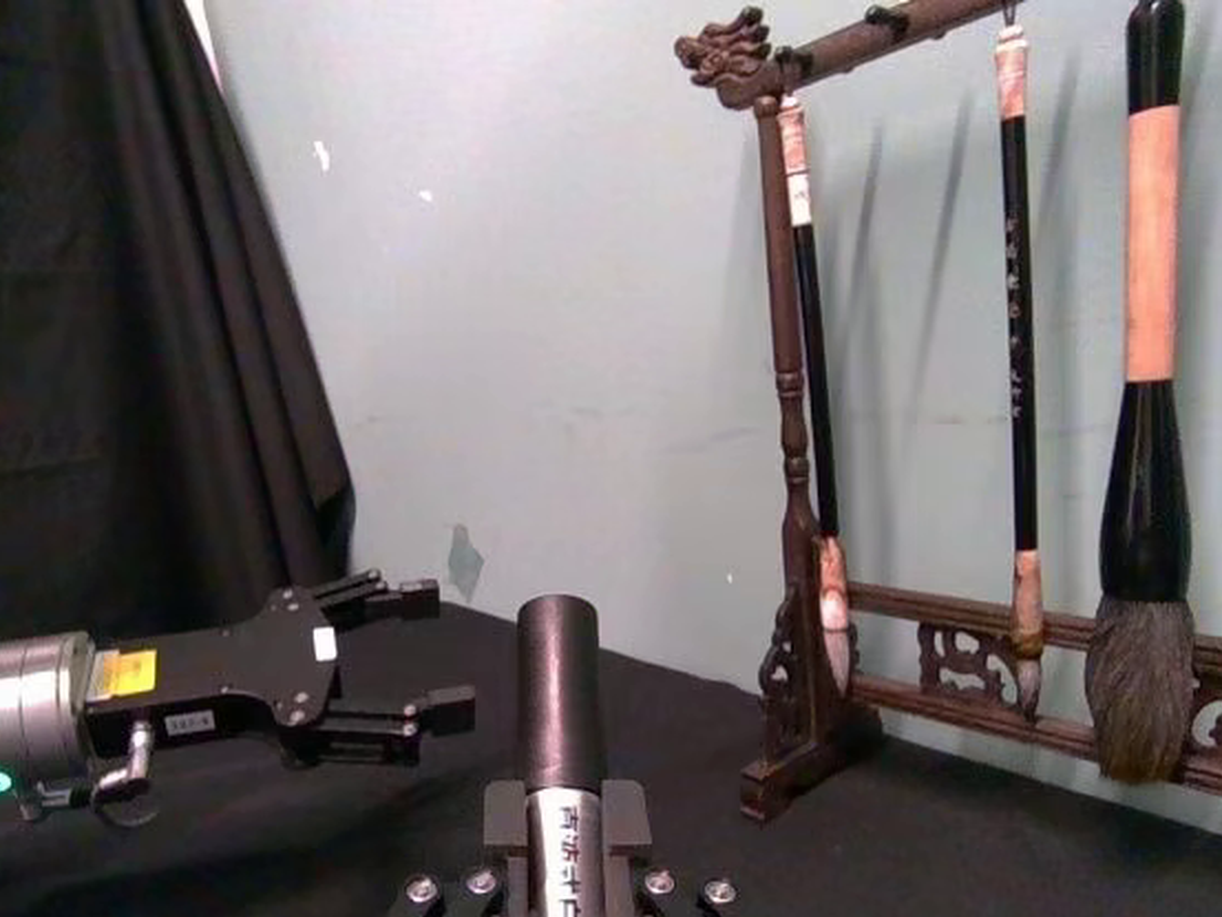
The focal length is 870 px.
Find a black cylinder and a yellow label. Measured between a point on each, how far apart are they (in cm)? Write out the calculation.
Black cylinder: pixel (560, 712), depth ~ 16.4 cm
Yellow label: pixel (127, 672), depth ~ 34.2 cm
Difference across the image ~ 16.5 cm
Depth difference = 34.2 - 16.4 = 17.8 cm
Distance = sqrt(difference across the image**2 + depth difference**2) = sqrt(16.5**2 + 17.8**2) = 24.3 cm
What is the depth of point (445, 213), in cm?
71.0
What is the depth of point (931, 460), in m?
0.420
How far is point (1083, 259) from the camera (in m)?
0.343
